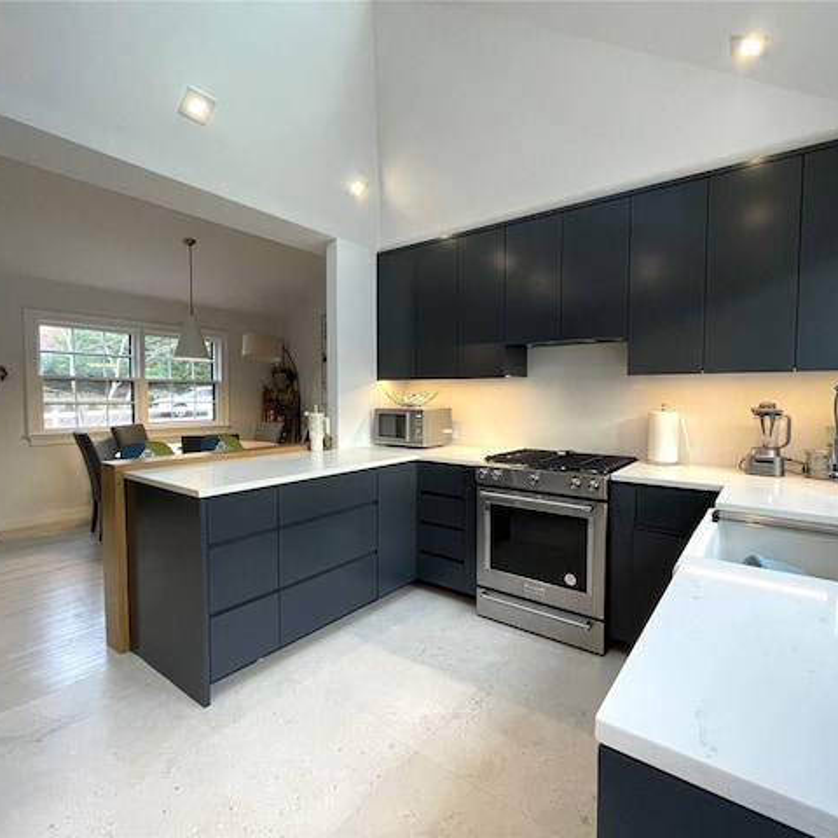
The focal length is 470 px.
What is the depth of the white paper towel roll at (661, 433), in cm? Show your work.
Opposite edges: (664, 408), (662, 465)
True size ≈ 31.7 cm
Size in the image = √((664 − 662)² + (465 − 408)²) = 57 px
Distance from the camera = focal length × true size / size in the image = 470 × 31.7 / 57 = 261.4 cm
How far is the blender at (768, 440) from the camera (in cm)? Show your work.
Opposite edges: (774, 402), (763, 476)
True size ≈ 37.6 cm
Size in the image = √((774 − 763)² + (476 − 402)²) = 75 px
Distance from the camera = focal length × true size / size in the image = 470 × 37.6 / 75 = 235.6 cm
